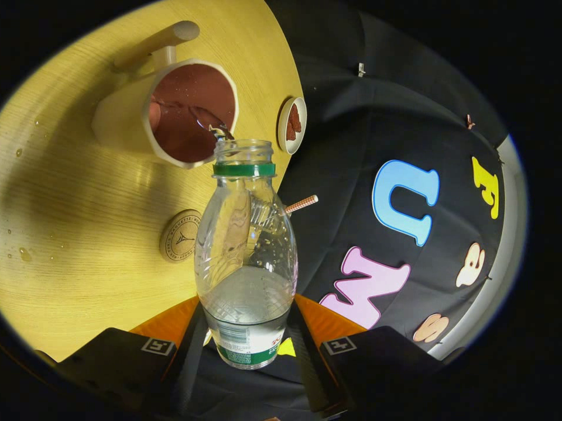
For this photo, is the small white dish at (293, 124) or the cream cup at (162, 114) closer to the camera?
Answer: That would be the cream cup.
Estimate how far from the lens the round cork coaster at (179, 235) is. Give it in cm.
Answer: About 22.8cm.
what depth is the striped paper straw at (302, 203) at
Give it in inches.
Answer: Depth: 14.1in.
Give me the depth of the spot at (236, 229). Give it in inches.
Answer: 3.5in, roughly.
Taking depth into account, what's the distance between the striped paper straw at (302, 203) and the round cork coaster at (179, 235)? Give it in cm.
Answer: About 22.5cm.
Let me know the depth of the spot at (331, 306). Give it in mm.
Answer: The depth is 605mm.
